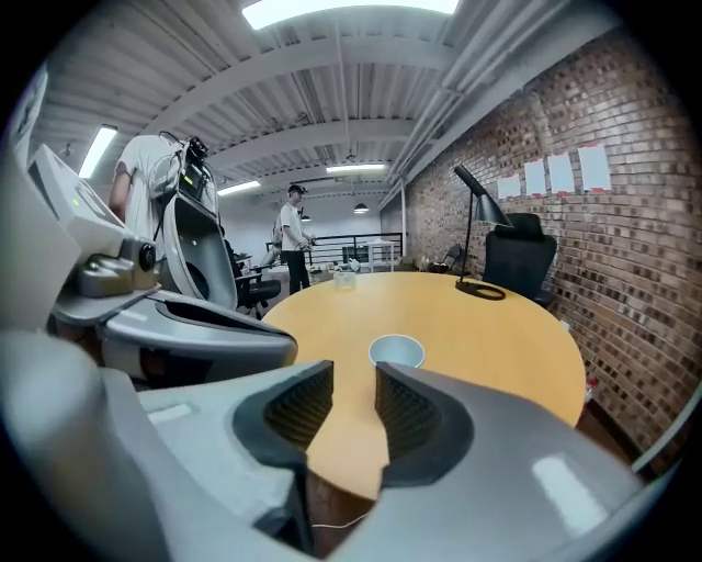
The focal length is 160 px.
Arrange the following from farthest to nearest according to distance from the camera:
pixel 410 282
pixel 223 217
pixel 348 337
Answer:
pixel 223 217 → pixel 410 282 → pixel 348 337

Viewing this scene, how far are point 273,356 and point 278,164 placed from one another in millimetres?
5020

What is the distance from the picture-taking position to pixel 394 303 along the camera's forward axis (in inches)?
22.50

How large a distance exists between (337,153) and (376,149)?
0.954 meters

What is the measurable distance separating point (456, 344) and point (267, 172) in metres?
5.565

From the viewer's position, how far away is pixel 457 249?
83.43 inches

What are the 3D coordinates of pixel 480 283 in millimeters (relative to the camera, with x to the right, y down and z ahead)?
(623, 18, 682)

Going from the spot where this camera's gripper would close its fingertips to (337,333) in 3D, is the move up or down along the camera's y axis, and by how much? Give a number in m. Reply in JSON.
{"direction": "down", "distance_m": 0.085}

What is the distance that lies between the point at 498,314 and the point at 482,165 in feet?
7.058

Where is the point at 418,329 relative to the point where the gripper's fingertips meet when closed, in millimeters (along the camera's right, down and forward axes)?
(179, 77, 297)

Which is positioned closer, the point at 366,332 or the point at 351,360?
the point at 351,360

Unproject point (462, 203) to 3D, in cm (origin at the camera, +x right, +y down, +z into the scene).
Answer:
(162.2, -113.1, 204.4)

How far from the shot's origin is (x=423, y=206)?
3.408m

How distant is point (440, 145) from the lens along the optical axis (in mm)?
2247

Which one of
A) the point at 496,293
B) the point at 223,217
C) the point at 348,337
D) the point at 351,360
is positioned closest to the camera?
the point at 351,360

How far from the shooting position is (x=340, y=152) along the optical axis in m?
3.376

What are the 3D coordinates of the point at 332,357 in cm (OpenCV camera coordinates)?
(-4.1, 16.3, 32.8)

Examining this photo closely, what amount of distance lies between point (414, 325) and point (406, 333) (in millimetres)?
45

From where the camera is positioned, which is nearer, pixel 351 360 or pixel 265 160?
pixel 351 360

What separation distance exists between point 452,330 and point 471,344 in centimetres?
6.4

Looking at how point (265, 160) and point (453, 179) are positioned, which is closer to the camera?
point (453, 179)

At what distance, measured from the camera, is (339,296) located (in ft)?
2.182

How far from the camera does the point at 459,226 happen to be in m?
2.222

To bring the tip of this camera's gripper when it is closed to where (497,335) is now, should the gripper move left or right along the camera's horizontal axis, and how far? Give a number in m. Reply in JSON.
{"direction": "right", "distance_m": 0.375}

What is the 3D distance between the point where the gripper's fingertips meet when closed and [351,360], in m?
0.237

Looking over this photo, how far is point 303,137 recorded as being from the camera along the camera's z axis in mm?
2301

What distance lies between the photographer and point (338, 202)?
5330 mm
